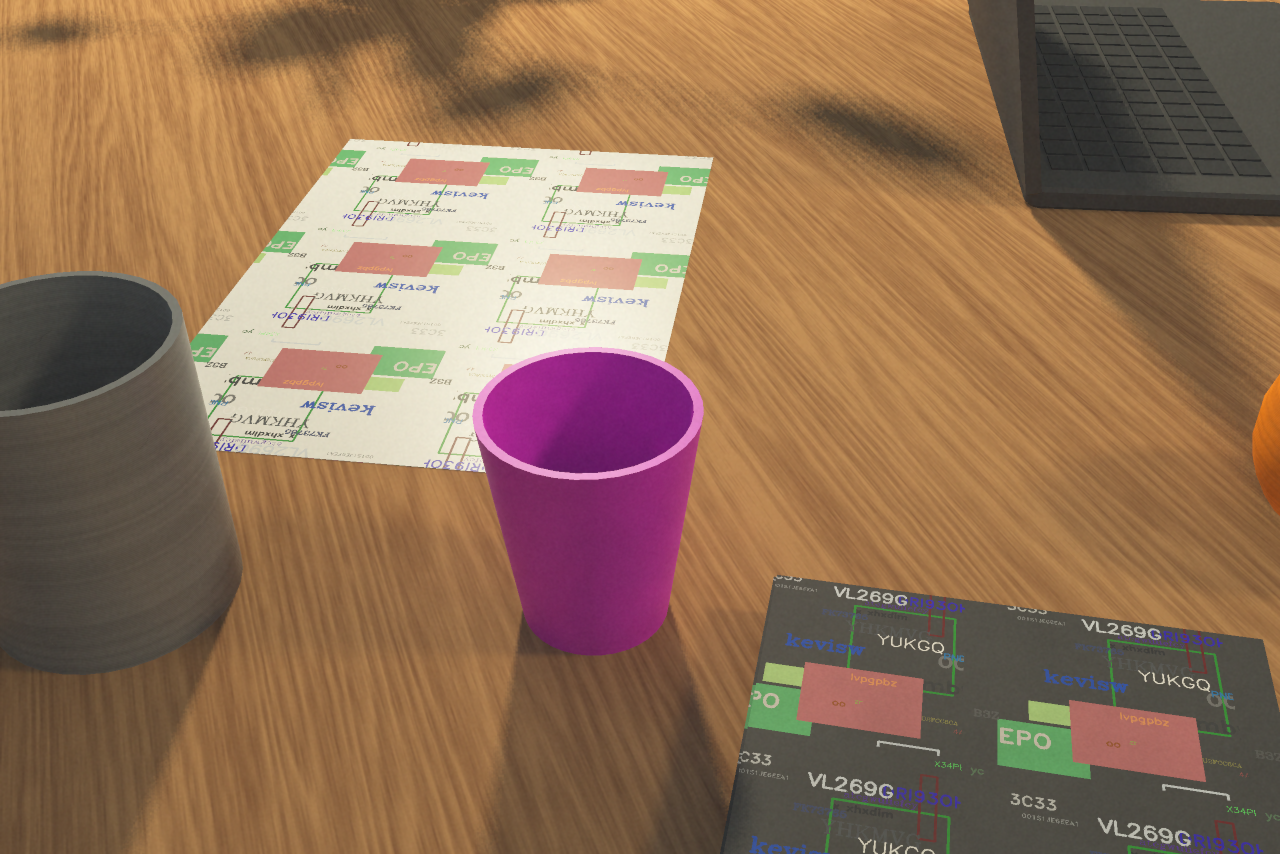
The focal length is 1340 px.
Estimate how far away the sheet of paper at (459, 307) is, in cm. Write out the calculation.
Physical span ≈ 21.0 cm
Endpoints: (227, 296), (674, 318)
Span in pixels = √((674 - 227)² + (318 - 296)²) = 448 px
Depth = focal length · physical span / span in pixels = 1340 · 21.0 / 448 = 62.8 cm
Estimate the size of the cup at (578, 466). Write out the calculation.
Physical span ≈ 9.7 cm
Endpoints: (546, 642), (600, 347)
Span in pixels = √((600 - 546)² + (642 - 347)²) = 300 px
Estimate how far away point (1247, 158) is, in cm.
70.6
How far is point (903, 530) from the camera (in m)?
0.483
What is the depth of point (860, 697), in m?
0.394
